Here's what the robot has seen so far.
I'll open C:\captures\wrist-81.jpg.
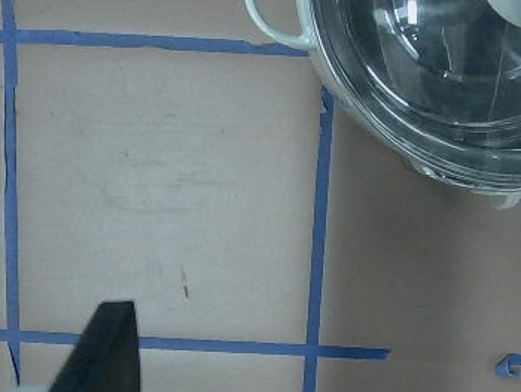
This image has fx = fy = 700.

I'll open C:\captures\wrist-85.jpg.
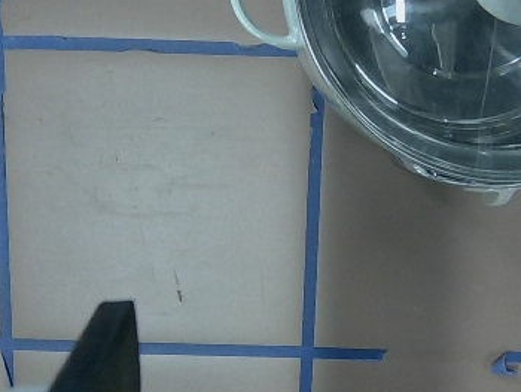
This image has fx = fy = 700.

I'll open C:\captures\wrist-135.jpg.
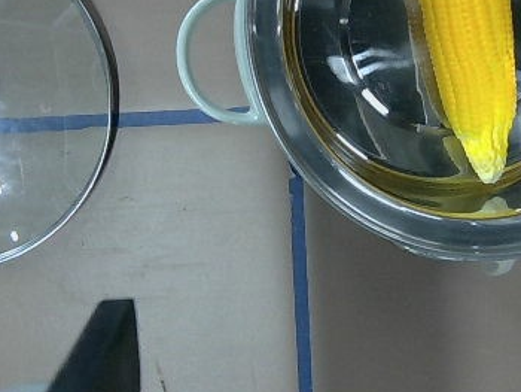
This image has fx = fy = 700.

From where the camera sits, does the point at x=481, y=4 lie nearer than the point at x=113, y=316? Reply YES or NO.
NO.
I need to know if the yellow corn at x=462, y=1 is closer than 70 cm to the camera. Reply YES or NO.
YES.
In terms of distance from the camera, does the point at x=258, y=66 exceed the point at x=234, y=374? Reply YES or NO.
NO.
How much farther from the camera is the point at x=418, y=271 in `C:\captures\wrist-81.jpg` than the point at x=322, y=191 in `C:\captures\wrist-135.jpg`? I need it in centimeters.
19 cm.
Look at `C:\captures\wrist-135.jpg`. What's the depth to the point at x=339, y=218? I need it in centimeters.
48 cm.
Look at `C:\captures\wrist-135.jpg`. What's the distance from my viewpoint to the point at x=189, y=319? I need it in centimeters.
50 cm.
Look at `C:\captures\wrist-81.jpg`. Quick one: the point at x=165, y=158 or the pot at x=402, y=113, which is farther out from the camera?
The point at x=165, y=158.
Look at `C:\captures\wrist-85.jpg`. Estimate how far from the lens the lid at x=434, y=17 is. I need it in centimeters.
44 cm.
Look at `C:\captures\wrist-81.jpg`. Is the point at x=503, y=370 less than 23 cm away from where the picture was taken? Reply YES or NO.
NO.
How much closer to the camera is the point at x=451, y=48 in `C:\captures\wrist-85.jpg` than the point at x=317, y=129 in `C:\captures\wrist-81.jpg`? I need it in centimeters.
7 cm.
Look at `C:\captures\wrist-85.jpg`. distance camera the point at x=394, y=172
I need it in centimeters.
52 cm.
